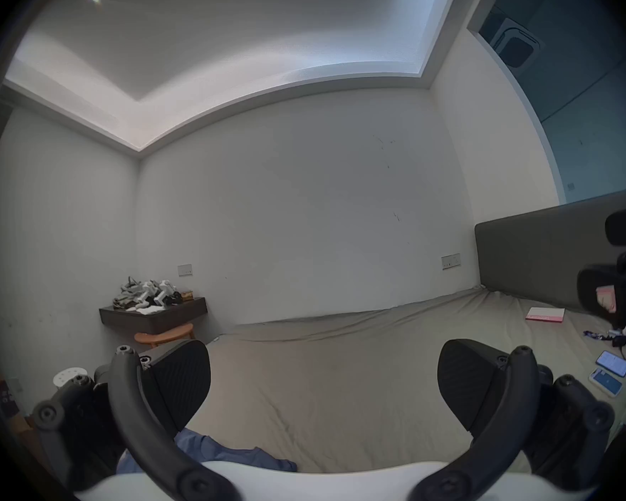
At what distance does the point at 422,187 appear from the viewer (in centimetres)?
133.6

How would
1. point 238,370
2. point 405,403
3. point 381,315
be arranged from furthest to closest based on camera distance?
point 381,315 → point 238,370 → point 405,403

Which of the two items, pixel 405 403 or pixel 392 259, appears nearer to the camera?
pixel 405 403

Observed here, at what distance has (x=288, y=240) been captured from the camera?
1.463m

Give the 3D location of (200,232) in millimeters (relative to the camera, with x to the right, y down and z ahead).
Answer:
(-965, -143, 1567)

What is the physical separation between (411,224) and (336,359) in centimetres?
105.5

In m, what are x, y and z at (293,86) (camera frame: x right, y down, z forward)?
(-0.186, -1.363, 1.319)

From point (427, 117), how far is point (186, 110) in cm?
231.3

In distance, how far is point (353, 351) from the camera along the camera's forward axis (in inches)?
33.63

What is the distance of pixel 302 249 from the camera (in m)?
1.451

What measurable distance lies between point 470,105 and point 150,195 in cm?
302.2

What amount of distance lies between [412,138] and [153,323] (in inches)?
90.80

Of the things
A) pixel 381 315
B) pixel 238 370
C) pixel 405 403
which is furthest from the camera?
pixel 381 315

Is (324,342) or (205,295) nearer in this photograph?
(324,342)

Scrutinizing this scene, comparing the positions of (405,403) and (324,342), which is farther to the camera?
(324,342)

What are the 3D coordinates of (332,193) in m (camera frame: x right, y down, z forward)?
(0.138, -0.411, 1.423)

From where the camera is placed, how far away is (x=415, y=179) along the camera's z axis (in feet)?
4.404

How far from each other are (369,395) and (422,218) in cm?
124.1

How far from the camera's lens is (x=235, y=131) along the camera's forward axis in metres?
1.529

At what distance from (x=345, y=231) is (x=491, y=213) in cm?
111.0

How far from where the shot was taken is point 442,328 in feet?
2.767

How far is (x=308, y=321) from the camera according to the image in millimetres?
1359

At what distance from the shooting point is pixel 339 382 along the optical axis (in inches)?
24.97
